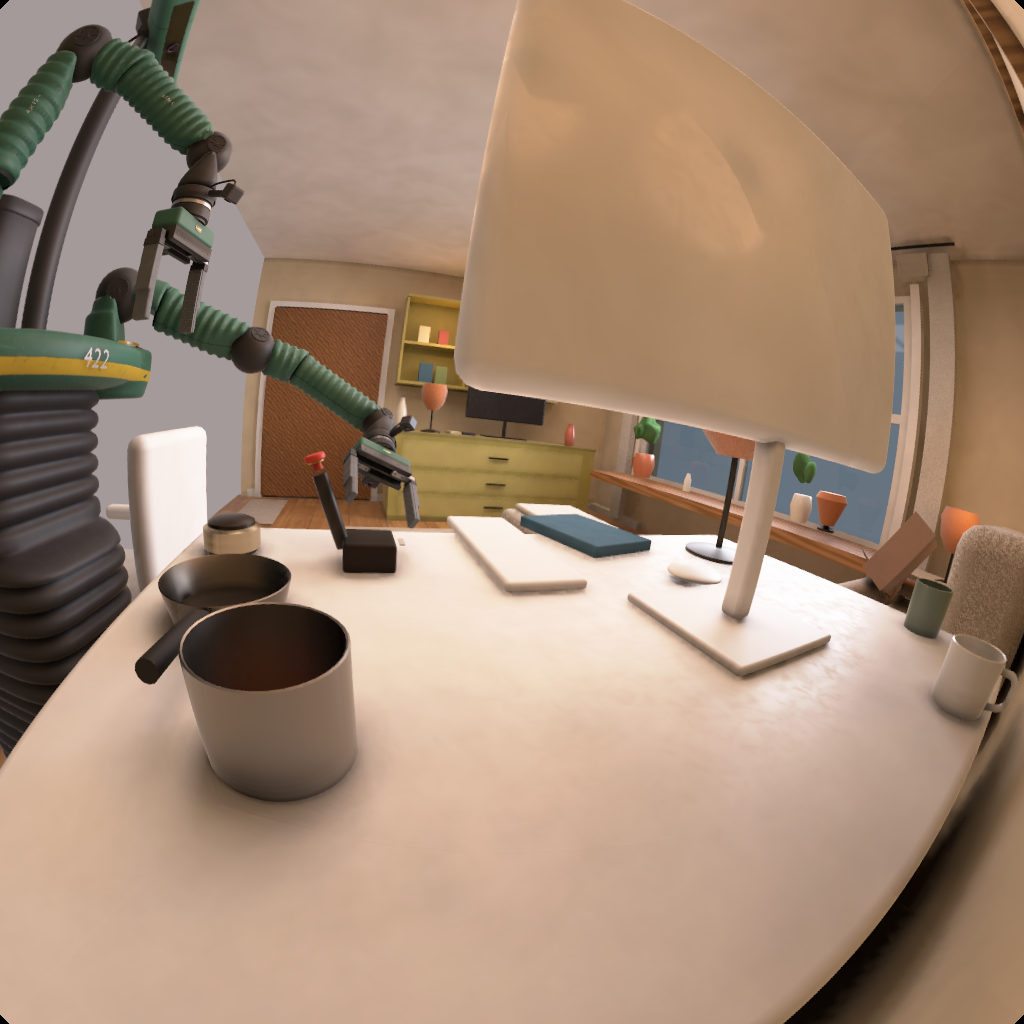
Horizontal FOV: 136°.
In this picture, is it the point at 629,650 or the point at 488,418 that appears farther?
the point at 488,418

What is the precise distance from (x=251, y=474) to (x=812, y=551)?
515.7 centimetres

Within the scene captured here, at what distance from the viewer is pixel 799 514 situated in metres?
2.403

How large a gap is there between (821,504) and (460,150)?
3.069 metres

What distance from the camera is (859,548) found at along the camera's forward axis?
2.061 meters

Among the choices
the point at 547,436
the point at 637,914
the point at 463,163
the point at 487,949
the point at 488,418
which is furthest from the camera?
the point at 547,436

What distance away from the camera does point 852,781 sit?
25.9 cm

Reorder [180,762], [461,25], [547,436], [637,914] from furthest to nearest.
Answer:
[547,436], [461,25], [180,762], [637,914]

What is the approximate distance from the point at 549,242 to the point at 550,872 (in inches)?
19.99

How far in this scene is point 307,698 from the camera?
8.99 inches

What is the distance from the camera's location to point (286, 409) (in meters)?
4.135

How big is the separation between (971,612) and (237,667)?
148.6cm

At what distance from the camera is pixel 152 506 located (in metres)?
0.762

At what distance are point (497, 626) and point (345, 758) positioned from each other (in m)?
0.309

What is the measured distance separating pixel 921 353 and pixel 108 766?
3475mm

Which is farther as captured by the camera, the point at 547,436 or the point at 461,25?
the point at 547,436

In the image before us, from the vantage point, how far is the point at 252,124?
4.647 ft

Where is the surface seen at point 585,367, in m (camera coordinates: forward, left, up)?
(0.399, -0.071, 0.140)

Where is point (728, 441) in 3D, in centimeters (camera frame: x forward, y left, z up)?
(93.9, -51.9, 16.9)

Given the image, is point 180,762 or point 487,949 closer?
point 487,949

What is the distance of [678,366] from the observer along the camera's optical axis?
0.438 metres

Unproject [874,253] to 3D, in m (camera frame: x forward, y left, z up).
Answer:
(0.565, -0.765, 0.546)

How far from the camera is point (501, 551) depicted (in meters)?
0.821
